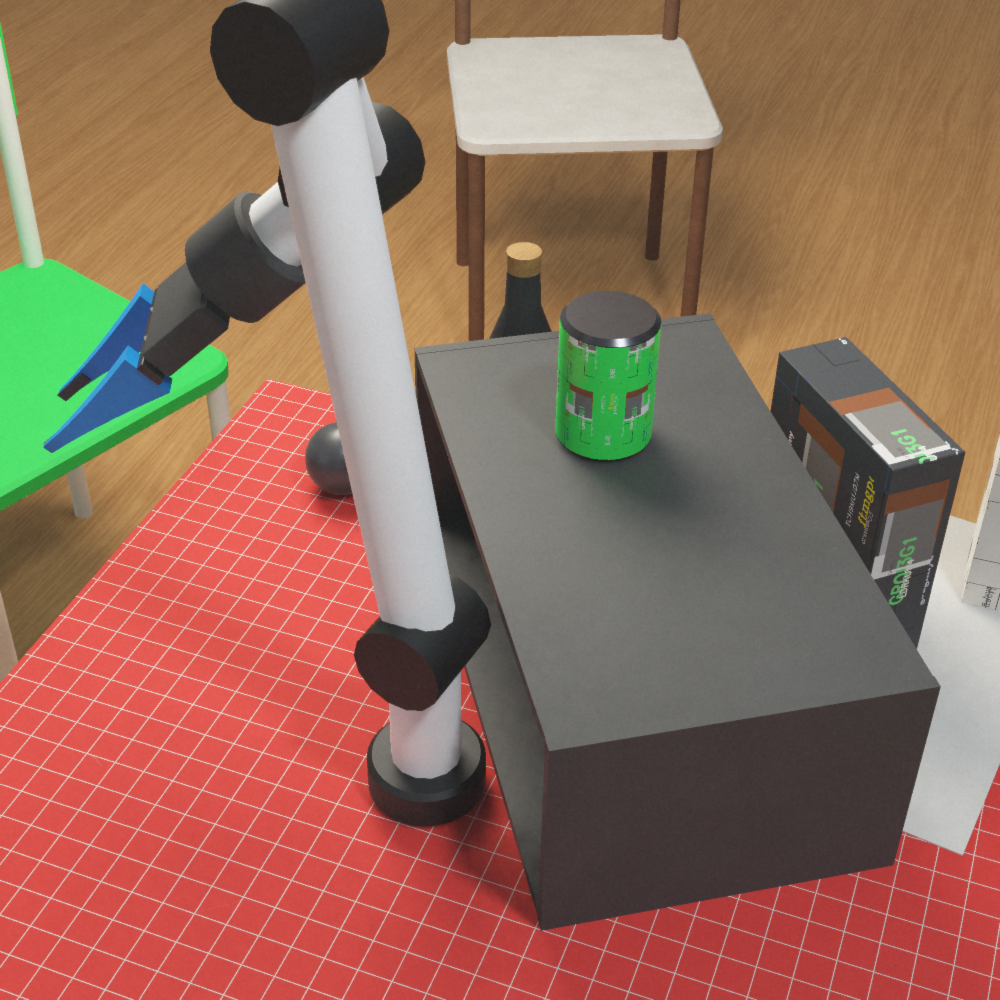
Set the gripper width for the can: how wide is it in centimeters?
=> 7 centimeters
length the can please
Measure in centimeters.
=> 13 centimeters
How far is the can from me, looking through this camera in centimeters?
=> 114 centimeters
